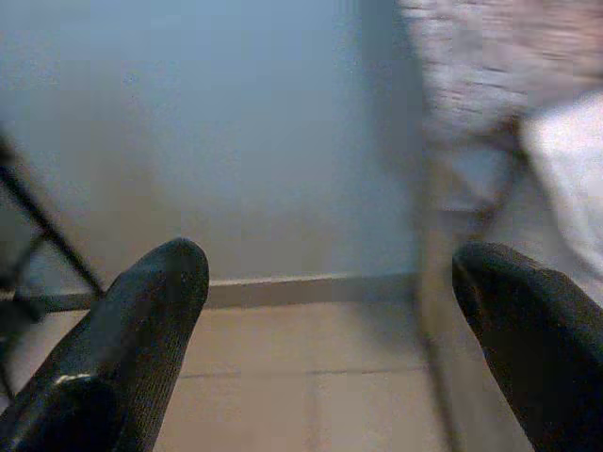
> When you look at this photo, can you tell me which of the two, the skirting board located at column 301, row 287 or the spot at column 465, row 26, is positioned farther away from the camera that took it?
The skirting board located at column 301, row 287
> Which is nearer to the camera, would you say: the spot at column 536, row 89 or the spot at column 408, row 331?
The spot at column 536, row 89
> Distance from camera to the spot at column 321, row 311: does it exceed 50 centimetres?
Yes
> Give the 3D distance separating the spot at column 360, row 262 and the skirting board located at column 301, row 287. Report lengths in cm.
15.0 centimetres
> Please tell me the depth of the spot at column 334, row 344 as seen from the camera. Report lengths in cm.
83.5 centimetres
> Work out how far the spot at column 360, row 262 is from the camera's viewpoint. Report lengths in cm.
82.5 centimetres
> Give me the range from the camera to the spot at column 325, row 332. Report lengths in cm.
85.2 centimetres
> What distance is there between the spot at column 465, row 26 and the spot at column 325, row 332? Report lengths in cm.
67.7 centimetres
